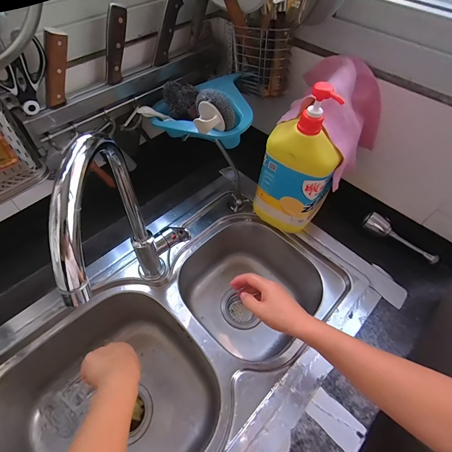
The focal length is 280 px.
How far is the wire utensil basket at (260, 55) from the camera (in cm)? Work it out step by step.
Endpoints: (271, 21), (271, 98)
Real span: about 16.4 cm
Apparent span = 98 - 21 = 77 px
Depth = focal length * real span / apparent span = 280 * 16.4 / 77 = 59.6 cm
